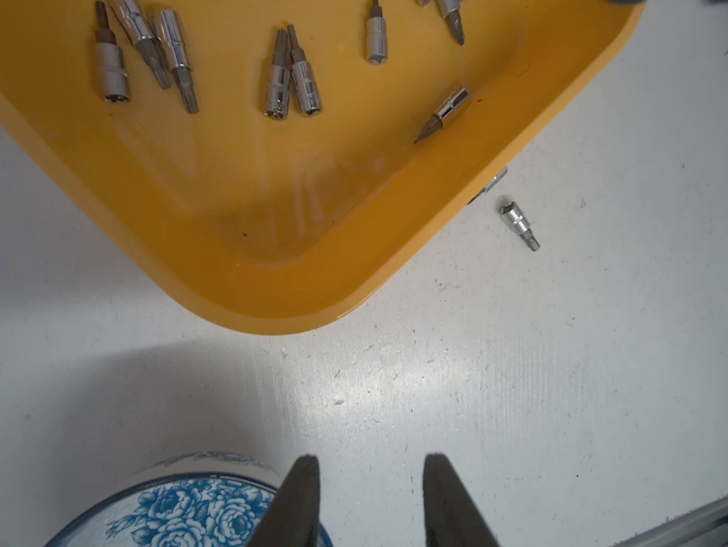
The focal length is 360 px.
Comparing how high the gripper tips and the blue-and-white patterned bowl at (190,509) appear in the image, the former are higher.
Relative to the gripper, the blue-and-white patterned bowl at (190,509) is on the left.
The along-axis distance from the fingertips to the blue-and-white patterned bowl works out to 3.4 cm.
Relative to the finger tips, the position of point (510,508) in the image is lower.
